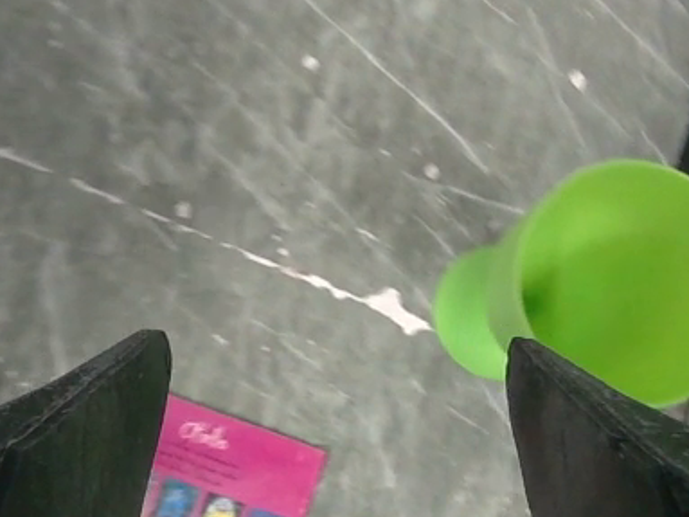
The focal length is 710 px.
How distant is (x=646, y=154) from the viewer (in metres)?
0.417

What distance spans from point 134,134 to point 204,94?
4.5 cm

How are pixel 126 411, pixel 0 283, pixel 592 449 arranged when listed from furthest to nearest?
pixel 0 283 → pixel 126 411 → pixel 592 449

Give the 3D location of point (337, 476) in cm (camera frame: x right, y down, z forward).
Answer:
(-0.4, 11.7, 37.7)

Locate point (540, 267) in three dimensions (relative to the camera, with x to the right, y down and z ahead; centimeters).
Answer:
(9.1, 0.4, 32.7)

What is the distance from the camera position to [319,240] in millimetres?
395

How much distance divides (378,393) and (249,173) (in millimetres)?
142

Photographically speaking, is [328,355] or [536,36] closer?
[328,355]

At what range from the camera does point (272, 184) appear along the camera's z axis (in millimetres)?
397

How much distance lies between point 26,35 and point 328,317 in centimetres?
23.5

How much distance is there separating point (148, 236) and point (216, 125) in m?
0.074

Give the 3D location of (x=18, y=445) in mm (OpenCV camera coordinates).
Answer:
(-40, 23, 86)

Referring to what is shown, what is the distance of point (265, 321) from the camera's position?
1.267 feet

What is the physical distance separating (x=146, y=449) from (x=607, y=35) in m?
0.390

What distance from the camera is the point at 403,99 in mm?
410

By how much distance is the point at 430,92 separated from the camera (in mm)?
412

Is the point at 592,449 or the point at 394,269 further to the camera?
the point at 394,269

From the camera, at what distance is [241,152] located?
1.307 ft

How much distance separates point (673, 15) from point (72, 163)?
1.209 feet

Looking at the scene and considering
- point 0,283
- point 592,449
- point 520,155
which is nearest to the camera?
point 592,449

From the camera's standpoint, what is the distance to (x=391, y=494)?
1.241 feet

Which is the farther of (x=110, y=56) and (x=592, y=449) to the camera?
(x=110, y=56)

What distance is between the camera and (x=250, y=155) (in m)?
0.398
